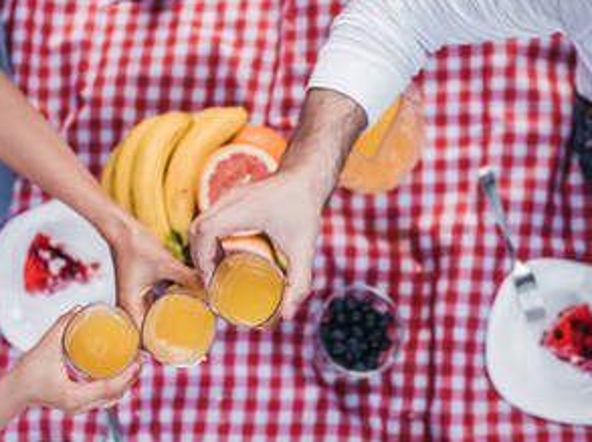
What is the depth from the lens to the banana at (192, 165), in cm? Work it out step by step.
Edge pixels: (239, 106), (172, 233)
Real span parallel to the image plane: about 29.6 cm
Apparent span = sqrt((239 - 172)^2 + (233 - 106)^2) = 144 px
Focal length: about 980 px
Distance from the camera = focal length * real span / apparent span = 980 * 29.6 / 144 = 201.4 cm
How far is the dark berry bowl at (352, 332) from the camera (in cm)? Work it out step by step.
Edge pixels: (357, 284), (357, 379)
Real span parallel to the image plane: about 20.3 cm
Apparent span = 379 - 284 = 95 px
Distance from the camera = focal length * real span / apparent span = 980 * 20.3 / 95 = 209.4 cm
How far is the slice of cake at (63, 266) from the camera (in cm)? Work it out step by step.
Edge pixels: (24, 264), (100, 264)
Real span parallel to the image plane: about 17.3 cm
Apparent span = 100 - 24 = 76 px
Distance from the camera = focal length * real span / apparent span = 980 * 17.3 / 76 = 223.1 cm
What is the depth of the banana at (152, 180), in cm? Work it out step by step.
Edge pixels: (180, 111), (163, 246)
Real span parallel to the image plane: about 27.7 cm
Apparent span = sqrt((180 - 163)^2 + (246 - 111)^2) = 136 px
Distance from the camera = focal length * real span / apparent span = 980 * 27.7 / 136 = 199.6 cm
